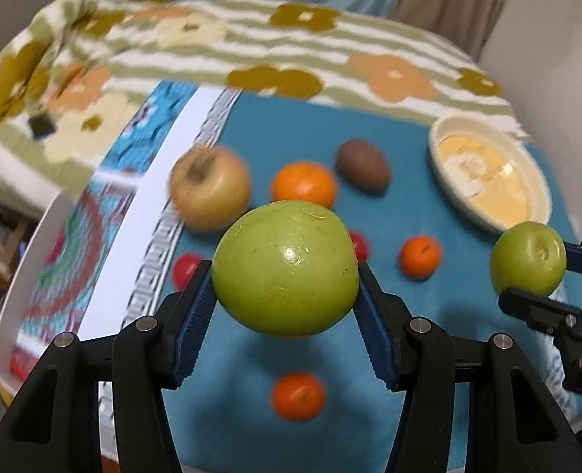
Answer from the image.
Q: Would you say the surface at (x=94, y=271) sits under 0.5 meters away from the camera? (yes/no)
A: yes
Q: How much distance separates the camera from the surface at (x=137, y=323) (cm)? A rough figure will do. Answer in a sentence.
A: From the lens, the surface at (x=137, y=323) is about 8 centimeters away.
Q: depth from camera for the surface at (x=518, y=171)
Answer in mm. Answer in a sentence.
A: Looking through the camera, the surface at (x=518, y=171) is about 337 millimeters away.
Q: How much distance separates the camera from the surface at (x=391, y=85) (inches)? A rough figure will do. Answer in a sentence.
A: The camera sees the surface at (x=391, y=85) at a depth of 29 inches.
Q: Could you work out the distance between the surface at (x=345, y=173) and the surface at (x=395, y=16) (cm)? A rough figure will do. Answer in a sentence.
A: The direct distance between the surface at (x=345, y=173) and the surface at (x=395, y=16) works out to 138 centimeters.
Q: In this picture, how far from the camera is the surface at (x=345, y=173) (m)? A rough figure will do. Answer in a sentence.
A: From the viewpoint of this photo, the surface at (x=345, y=173) is 0.29 meters away.
